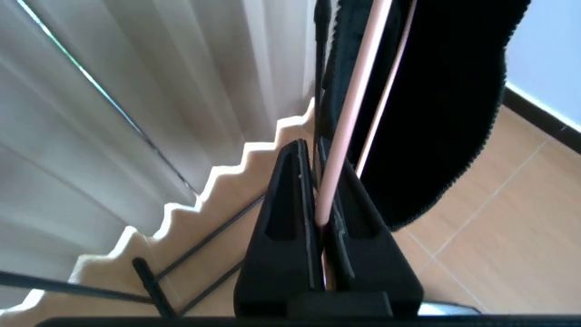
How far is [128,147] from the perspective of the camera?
0.822 m

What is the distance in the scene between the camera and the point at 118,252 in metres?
1.168

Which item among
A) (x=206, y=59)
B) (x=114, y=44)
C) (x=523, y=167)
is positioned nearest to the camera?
(x=114, y=44)

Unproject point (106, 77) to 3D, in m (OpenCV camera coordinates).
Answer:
(-0.400, -0.192, 0.646)

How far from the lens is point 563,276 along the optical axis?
1026mm

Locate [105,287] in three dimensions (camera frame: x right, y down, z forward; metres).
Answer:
(-0.694, 0.469, 1.114)

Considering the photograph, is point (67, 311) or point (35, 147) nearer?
point (35, 147)

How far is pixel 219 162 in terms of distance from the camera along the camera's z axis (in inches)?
44.94

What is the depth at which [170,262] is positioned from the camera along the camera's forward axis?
1.140 metres

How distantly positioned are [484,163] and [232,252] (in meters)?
1.114

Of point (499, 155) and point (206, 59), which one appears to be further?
point (499, 155)

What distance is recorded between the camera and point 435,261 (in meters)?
1.083

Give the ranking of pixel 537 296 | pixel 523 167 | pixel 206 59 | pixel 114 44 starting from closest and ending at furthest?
pixel 114 44, pixel 206 59, pixel 537 296, pixel 523 167

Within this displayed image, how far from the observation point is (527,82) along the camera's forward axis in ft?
4.278

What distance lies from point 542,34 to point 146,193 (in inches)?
64.22

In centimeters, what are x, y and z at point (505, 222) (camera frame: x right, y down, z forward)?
(84.1, 22.5, 112.7)

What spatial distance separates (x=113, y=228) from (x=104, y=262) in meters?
0.213

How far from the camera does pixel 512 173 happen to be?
122.1 centimetres

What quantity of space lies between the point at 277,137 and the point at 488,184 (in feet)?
2.968

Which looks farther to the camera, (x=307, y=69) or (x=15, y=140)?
(x=307, y=69)

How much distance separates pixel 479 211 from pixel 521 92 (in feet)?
2.131

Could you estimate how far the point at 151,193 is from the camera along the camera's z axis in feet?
3.385

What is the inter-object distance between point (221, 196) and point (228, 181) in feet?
0.249
